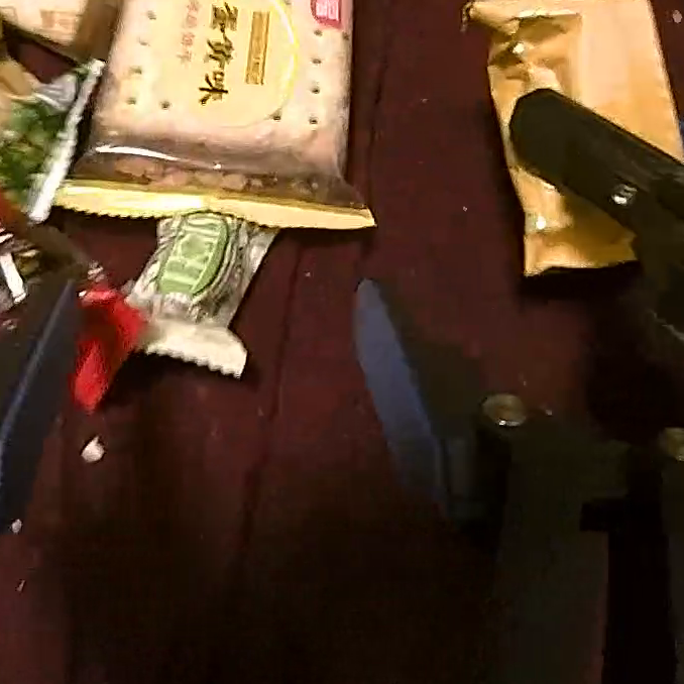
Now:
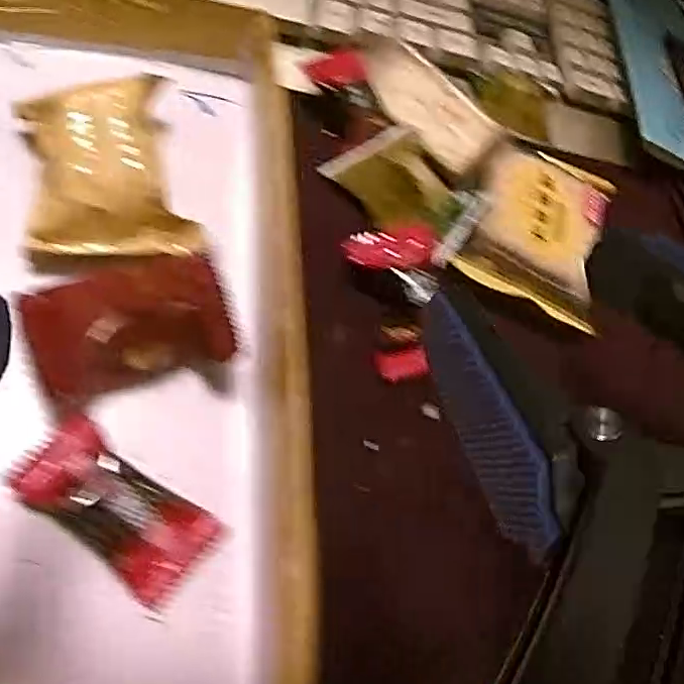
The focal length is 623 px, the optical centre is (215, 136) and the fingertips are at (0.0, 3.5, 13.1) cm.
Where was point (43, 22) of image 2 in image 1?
out of view
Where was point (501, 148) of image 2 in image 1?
out of view
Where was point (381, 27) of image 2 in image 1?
out of view
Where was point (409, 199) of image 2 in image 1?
out of view
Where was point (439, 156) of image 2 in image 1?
[37, 30]
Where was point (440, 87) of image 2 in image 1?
out of view
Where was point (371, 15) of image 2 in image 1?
out of view
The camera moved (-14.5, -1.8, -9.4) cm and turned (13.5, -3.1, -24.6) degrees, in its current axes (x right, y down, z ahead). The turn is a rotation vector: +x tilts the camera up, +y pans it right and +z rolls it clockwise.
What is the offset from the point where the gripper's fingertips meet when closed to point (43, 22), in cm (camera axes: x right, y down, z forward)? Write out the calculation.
Same point in image 1: out of view, so can't triangulate
Depth ~ 28.9 cm
Right of the camera ~ -8.3 cm
Down from the camera ~ -5.5 cm
From the fingertips = (right, down, depth) - fingertips = (-8.3, -5.5, 28.9) - (0.0, 3.5, 13.1) = (-8.3, -9.0, 15.8) cm
Between the fingers? no
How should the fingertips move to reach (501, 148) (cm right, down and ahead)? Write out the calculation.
Same point in image 1: out of view, so can't triangulate
Depth ~ 28.9 cm
Right of the camera ~ 14.4 cm
Down from the camera ~ 0.6 cm
From the fingertips = (right, down, depth) - fingertips = (14.4, 0.6, 28.9) - (0.0, 3.5, 13.1) = (14.4, -2.9, 15.8) cm
Between the fingers? no
